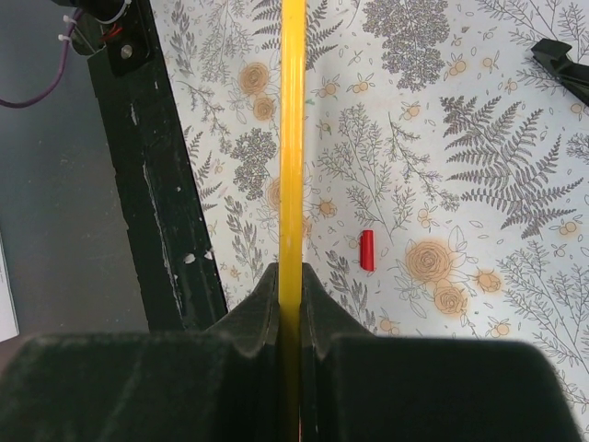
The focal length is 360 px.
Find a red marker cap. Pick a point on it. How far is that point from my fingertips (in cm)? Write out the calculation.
Where the fingertips would meet: pixel (291, 271), depth ≈ 14.9 cm
Red marker cap: pixel (367, 250), depth ≈ 37.0 cm
Forward = object depth - fingertip depth = 37.0 - 14.9 = 22.1 cm
Right of the fingertips ≈ 7.6 cm
Down from the fingertips ≈ 0.6 cm
Total distance = √(forward² + right² + down²) = √(22.1² + 7.6² + 0.6²) = 23.4 cm
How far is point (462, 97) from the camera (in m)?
0.35
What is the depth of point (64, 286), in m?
0.53
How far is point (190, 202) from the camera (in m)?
0.46
